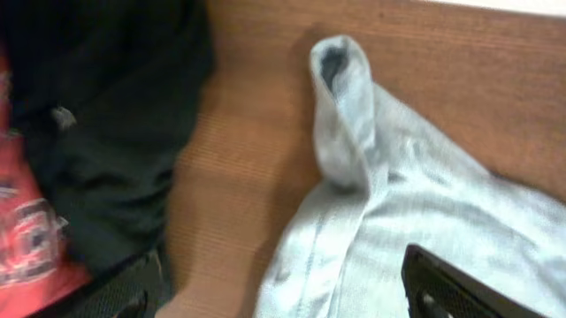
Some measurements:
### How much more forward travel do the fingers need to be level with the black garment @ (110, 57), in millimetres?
110 millimetres

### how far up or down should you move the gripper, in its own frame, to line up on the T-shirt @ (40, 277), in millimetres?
64 millimetres down

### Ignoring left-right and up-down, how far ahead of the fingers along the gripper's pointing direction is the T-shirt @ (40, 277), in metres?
0.05 metres

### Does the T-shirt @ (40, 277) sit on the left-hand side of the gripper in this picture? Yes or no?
Yes

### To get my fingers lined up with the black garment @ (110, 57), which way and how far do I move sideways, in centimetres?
10 centimetres to the left

